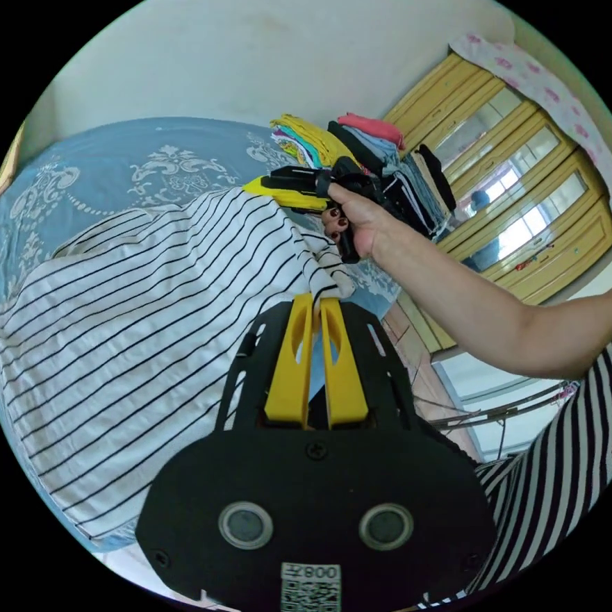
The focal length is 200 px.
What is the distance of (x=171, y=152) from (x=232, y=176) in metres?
0.228

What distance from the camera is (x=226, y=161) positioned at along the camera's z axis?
50.8cm

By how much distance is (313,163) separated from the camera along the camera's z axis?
2.410ft

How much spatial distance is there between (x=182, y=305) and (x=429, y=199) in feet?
3.521

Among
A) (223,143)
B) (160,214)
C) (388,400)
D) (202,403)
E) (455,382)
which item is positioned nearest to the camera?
(388,400)

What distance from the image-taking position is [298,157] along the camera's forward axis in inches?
29.51

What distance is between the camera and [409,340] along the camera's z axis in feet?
5.123

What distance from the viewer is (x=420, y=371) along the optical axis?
1488 millimetres

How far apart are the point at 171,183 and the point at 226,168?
0.203m

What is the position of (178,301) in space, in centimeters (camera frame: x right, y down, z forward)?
(-19.3, -0.6, 26.2)

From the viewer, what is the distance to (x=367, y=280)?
1.880 feet

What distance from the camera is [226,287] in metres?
0.285

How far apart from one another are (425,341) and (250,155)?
1976 millimetres

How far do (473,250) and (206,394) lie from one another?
1890mm

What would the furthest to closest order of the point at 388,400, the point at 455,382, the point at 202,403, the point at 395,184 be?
1. the point at 455,382
2. the point at 395,184
3. the point at 202,403
4. the point at 388,400

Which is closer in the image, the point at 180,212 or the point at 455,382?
the point at 180,212

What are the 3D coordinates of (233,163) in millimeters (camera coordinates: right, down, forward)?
(-251, -470, 521)

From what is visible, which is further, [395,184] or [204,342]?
[395,184]

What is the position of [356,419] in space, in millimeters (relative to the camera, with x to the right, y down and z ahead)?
(17, 41, 61)

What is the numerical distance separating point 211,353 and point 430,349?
1972mm

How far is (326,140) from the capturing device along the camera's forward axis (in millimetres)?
737

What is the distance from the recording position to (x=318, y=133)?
0.732 metres

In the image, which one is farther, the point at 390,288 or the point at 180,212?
the point at 390,288
